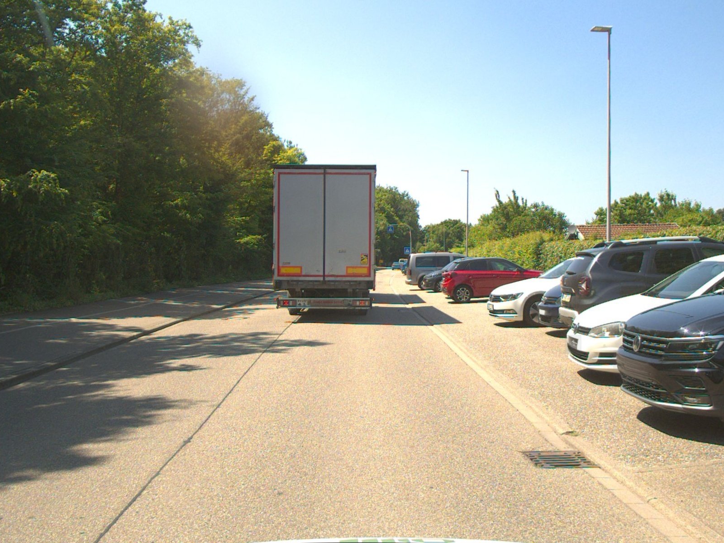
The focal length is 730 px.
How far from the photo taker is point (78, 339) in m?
13.9

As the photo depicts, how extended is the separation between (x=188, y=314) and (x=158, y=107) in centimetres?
1279

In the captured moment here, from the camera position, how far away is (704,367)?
5994mm

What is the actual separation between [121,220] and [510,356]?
23464mm

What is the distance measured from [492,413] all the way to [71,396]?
4.84 meters

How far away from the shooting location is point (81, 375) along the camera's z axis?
33.6 ft

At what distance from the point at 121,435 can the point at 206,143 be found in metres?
32.4

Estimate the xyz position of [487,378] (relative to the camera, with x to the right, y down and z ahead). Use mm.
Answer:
(1640, 1333, 9568)

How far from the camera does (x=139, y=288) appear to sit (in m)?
30.8

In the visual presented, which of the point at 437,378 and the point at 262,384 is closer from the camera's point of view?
the point at 262,384

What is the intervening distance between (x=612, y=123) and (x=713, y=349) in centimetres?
1872

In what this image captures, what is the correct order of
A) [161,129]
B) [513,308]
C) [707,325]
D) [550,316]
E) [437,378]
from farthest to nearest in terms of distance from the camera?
[161,129] > [513,308] > [550,316] > [437,378] > [707,325]

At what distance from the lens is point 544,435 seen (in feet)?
22.0

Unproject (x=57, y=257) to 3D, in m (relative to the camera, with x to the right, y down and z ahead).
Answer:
(-10.40, -0.45, 24.91)

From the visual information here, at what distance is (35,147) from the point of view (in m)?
22.5

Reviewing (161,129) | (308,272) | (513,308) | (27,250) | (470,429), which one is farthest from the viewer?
(161,129)

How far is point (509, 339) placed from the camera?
13.4 metres

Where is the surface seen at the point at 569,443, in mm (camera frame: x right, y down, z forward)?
(1826, 1444, 6448)

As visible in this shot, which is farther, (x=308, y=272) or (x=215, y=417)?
(x=308, y=272)

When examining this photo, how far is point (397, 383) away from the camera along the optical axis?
29.6 ft

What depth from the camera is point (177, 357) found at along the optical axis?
11.6m

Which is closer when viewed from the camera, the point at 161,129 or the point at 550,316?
the point at 550,316

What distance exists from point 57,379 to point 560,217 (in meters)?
38.2
